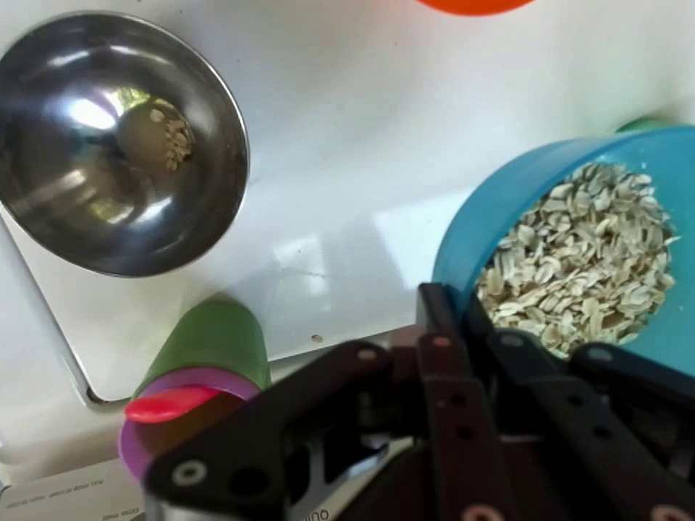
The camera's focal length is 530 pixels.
- What distance is the spot at pixel (477, 155) from the camera at? (Unit: mm) No need to be exact. Format: JSON
- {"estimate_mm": 324}
- Give me the range from the camera to the spot at pixel (684, 243). (Unit: mm) No need to be exact. Format: JSON
- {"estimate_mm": 191}
- Taking 200 millimetres as the threshold, is the spot at pixel (154, 64) beyond it from the camera? Format: JSON
- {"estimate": true}
- For this image, is the camera closer to the spot at pixel (104, 217) or not, when compared with the spot at pixel (311, 238)? Format: JSON
- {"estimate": true}
- What's the distance to the spot at pixel (38, 105) from the camera position? (Unit: mm) No need to be exact. Format: JSON
- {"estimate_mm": 252}
